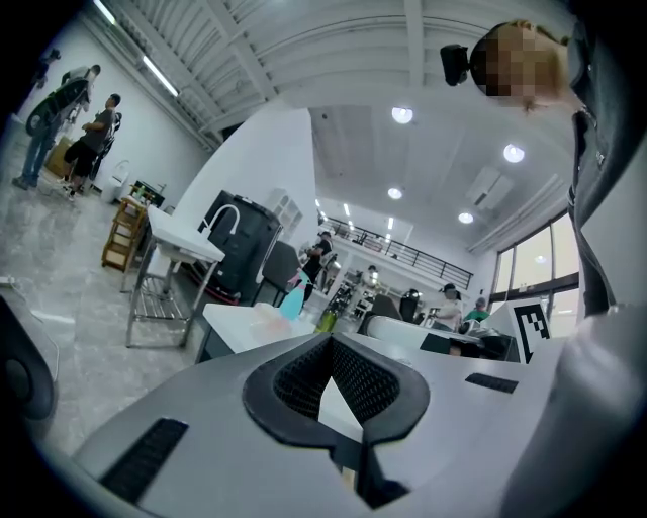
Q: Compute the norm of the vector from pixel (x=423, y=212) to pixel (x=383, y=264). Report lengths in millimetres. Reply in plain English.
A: Measured in 3D, the distance from pixel (x=423, y=212) to pixel (x=383, y=264) is 2952 millimetres.
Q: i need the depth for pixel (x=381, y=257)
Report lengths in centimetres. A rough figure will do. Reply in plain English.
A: The depth of pixel (x=381, y=257) is 622 centimetres.
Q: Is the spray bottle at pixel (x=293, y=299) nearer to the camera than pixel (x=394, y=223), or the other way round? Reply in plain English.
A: Of pixel (x=394, y=223) and the spray bottle at pixel (x=293, y=299), the one in front from the camera's view is the spray bottle at pixel (x=293, y=299).
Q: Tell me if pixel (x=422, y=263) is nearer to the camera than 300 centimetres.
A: No
